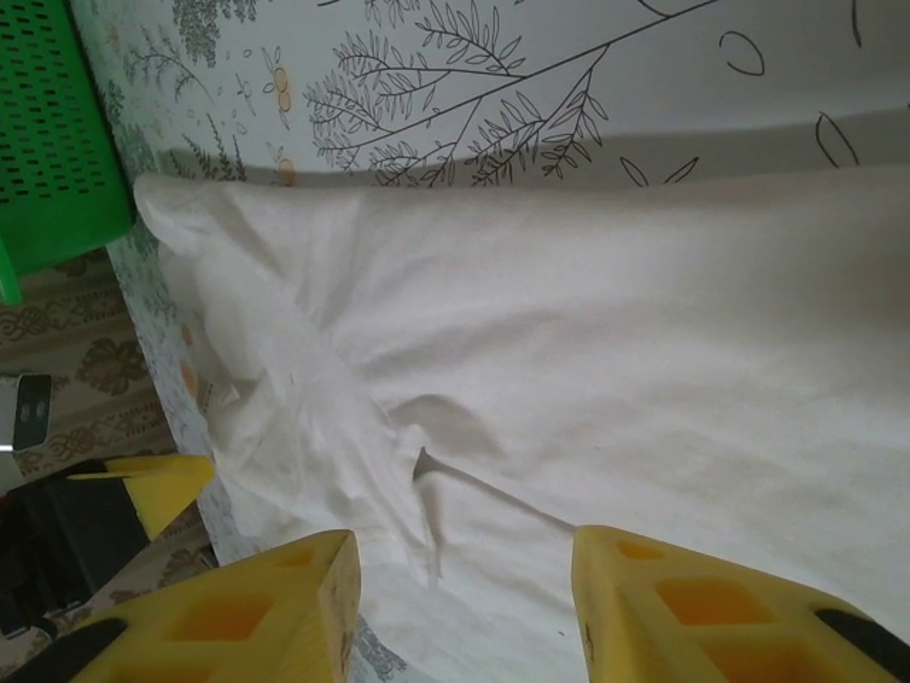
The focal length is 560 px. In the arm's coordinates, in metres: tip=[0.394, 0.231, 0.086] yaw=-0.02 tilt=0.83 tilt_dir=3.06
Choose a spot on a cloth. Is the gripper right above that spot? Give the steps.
Cloth: pixel (668, 363)
Spot straight below the gripper: (672, 407)
Gap right in the picture ≈ -0.002 m
Gap up in the picture ≈ 0.011 m
Picture right, in the arm's axes = (cos(yaw), sin(yaw)) = (cos(-0.02), sin(-0.02)) = (1.000, -0.020)
Picture up, in the arm's axes = (-sin(yaw), cos(yaw)) = (0.020, 1.000)
Move = gap right * picture right + gap up * picture up = -0.002 * (1.000, -0.020) + 0.011 * (0.020, 1.000) = (-0.002, 0.011) m
New position = tip + move = (0.394, 0.231) + (-0.002, 0.011) = (0.392, 0.242) m
Distance to move = sqrt((-0.002)^2 + 0.011^2) = 0.011 m
Lined up (within 0.02 m)? 0.011 < 0.02, so yes
